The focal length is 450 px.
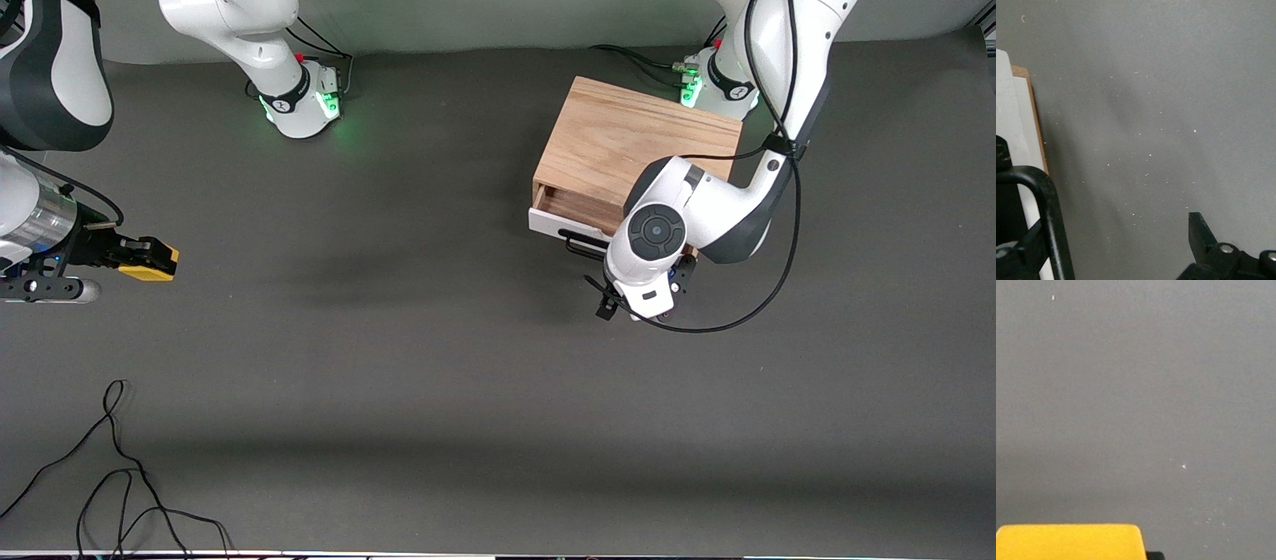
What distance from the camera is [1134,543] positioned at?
143mm

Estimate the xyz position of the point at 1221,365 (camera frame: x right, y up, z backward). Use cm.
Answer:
(9.1, 5.8, -49.8)

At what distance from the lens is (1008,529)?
0.148m

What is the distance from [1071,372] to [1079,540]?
0.358 m

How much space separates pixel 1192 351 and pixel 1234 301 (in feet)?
0.219

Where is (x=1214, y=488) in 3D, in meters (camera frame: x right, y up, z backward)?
(0.089, -0.078, -0.527)

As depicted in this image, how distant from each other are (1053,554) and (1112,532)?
2.4cm

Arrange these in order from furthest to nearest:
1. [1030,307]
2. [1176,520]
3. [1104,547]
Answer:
[1176,520], [1030,307], [1104,547]

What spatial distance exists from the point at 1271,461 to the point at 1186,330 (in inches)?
6.97

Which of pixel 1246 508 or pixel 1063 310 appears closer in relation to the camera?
pixel 1063 310

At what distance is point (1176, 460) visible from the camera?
516 millimetres

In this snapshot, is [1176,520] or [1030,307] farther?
[1176,520]

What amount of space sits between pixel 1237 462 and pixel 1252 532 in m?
0.088

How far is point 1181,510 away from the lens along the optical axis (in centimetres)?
52.9

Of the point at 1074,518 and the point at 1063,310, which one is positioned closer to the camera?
the point at 1063,310

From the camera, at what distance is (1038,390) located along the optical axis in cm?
48.5

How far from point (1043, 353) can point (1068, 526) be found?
352mm

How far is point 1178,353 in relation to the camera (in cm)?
49.1

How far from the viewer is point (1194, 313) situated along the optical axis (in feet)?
1.588

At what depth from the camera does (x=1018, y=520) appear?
1.688 ft

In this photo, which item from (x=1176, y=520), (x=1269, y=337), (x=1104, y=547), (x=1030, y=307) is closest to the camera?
(x=1104, y=547)

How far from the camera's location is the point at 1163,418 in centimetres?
50.4

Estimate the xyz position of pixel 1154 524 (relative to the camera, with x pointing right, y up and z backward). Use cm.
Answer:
(2.0, -12.2, -53.0)
